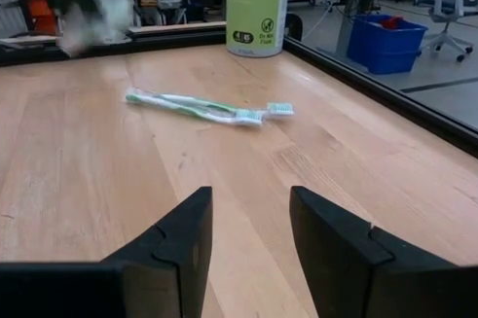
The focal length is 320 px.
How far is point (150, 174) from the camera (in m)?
0.292
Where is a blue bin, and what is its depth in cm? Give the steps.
Position in the image: (385, 50)
Edges: (350, 35), (417, 55)
Apparent span = √((417 − 350)² + (55 − 35)²) = 70 px
True span ≈ 56.7 cm
Distance = focal length × true span ÷ apparent span = 320 × 56.7 ÷ 70 = 259.2 cm
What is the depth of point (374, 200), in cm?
26.8
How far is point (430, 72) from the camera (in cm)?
271.8
